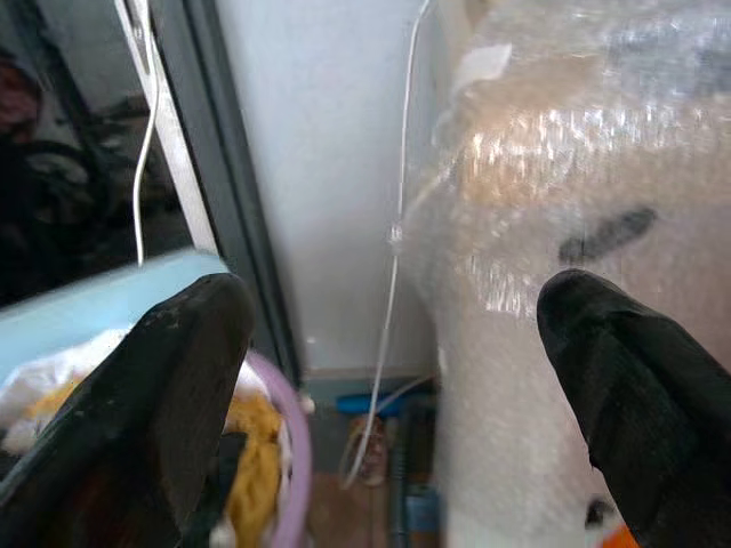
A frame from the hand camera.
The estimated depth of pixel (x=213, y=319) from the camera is 8.0 centimeters.
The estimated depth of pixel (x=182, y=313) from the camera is 7.6 centimeters.
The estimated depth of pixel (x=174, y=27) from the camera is 65.7 centimeters.
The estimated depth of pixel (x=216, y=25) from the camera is 69.4 centimeters.
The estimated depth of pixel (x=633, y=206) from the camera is 25.0 centimeters.
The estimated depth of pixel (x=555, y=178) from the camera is 25.2 centimeters.
